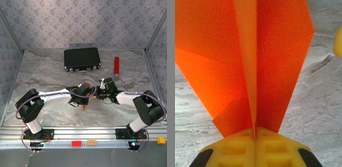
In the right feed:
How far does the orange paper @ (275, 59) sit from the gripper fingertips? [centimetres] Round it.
My estimate: 5 centimetres.
